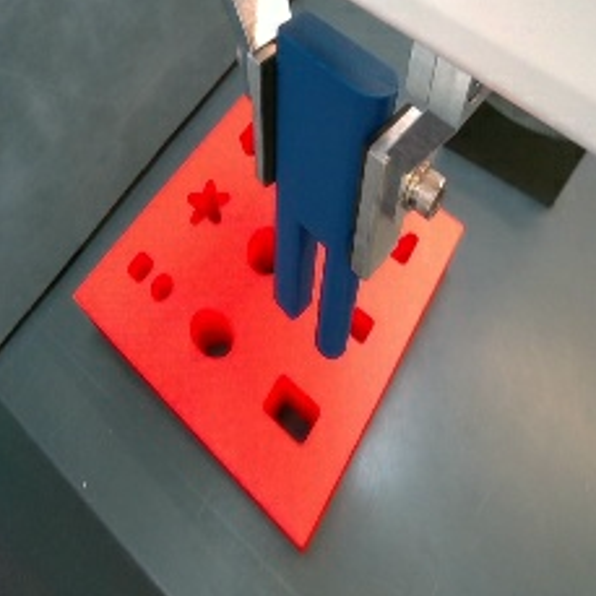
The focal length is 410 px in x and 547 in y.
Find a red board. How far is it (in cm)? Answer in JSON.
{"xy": [186, 295], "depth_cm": 32.1}
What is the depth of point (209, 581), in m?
0.290
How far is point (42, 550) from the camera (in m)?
0.245
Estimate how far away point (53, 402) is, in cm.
34.2
